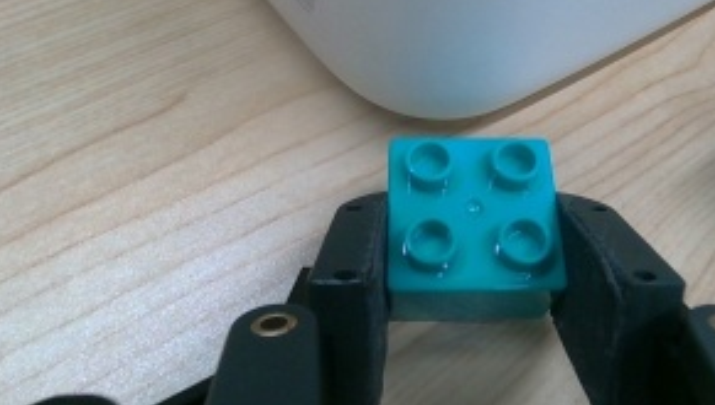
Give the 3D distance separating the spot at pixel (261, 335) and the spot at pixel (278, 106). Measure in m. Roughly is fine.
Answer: 0.08
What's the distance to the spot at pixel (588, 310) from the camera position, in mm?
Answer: 75
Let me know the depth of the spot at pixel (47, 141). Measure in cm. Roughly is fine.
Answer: 13
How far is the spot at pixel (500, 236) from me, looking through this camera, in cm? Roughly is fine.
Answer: 8
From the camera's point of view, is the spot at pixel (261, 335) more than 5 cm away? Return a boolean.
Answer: true
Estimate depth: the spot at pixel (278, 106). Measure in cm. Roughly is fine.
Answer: 14
